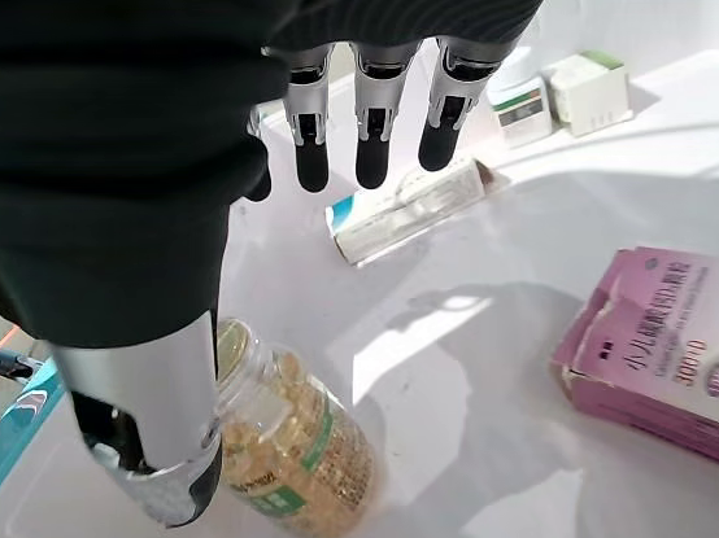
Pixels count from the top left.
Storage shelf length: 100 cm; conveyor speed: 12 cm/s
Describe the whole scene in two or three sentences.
A black and silver robotic hand reaches over a white surface in bright light, casting shadows across it. A clear bottle with tan contents stands near the thumb, and a pink box with Chinese writing lies on the right. Further back are a long white box, a small white bottle and a small white and green box.
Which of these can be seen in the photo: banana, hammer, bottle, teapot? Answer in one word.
Bottle
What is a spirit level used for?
A spirit level is used to check whether a surface is perfectly horizontal or vertical.
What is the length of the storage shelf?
The storage shelf is 100 cm long.
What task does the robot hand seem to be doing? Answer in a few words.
Reaching to grasp a bottle
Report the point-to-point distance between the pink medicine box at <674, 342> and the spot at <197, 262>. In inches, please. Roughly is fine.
6
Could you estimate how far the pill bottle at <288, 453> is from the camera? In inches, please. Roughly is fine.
6
